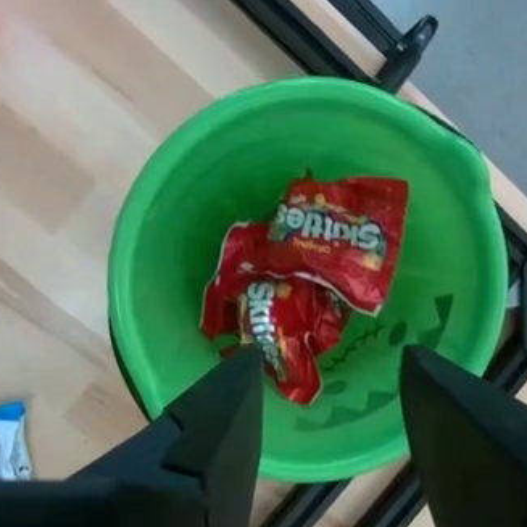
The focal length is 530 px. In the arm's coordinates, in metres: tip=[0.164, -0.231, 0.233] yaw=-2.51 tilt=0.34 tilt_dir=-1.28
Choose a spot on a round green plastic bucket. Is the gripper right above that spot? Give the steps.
Round green plastic bucket: pixel (327, 126)
Spot straight below the gripper: (278, 306)
Offset right in the image ≈ 0.018 m
Offset up in the image ≈ 0.084 m
Image right, in the arm's axes = (cos(yaw), sin(yaw)) = (cos(-2.51), sin(-2.51)) = (-0.807, -0.590)
Image up, in the arm's axes = (-sin(yaw), cos(yaw)) = (0.590, -0.807)
Move = offset right * image right + offset up * image up = 0.018 * (-0.807, -0.590) + 0.084 * (0.590, -0.807) = (0.035, -0.078) m
Goal = tip + move = (0.164, -0.231) + (0.035, -0.078) = (0.199, -0.309) m
Length of the move = sqrt(0.035^2 + (-0.078)^2) = 0.085 m
Lined up (within 0.02 m)? 0.085 >= 0.02, so no
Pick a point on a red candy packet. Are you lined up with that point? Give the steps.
Red candy packet: pixel (339, 223)
Spot straight below the gripper: (278, 306)
Offset right in the image ≈ 0.028 m
Offset up in the image ≈ 0.042 m
Image right, in the arm's axes = (cos(yaw), sin(yaw)) = (cos(-2.51), sin(-2.51)) = (-0.807, -0.590)
Image up, in the arm's axes = (-sin(yaw), cos(yaw)) = (0.590, -0.807)
Move = offset right * image right + offset up * image up = 0.028 * (-0.807, -0.590) + 0.042 * (0.590, -0.807) = (0.002, -0.050) m
Goal = tip + move = (0.164, -0.231) + (0.002, -0.050) = (0.166, -0.281) m
Length of the move = sqrt(0.002^2 + (-0.050)^2) = 0.050 m
Lined up (within 0.02 m)? 0.050 >= 0.02, so no
